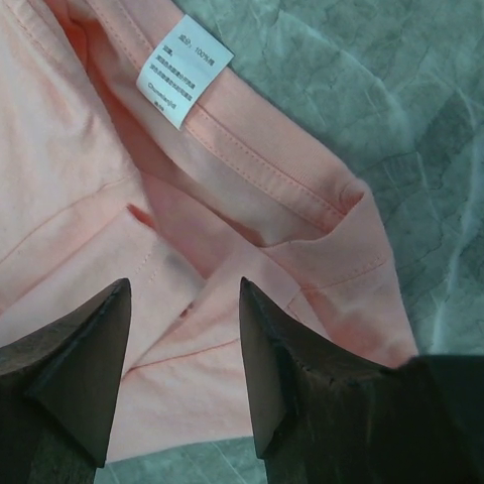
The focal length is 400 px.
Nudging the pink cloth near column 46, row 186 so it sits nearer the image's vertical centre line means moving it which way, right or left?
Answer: Right
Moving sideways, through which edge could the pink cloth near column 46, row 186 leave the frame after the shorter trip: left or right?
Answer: Left
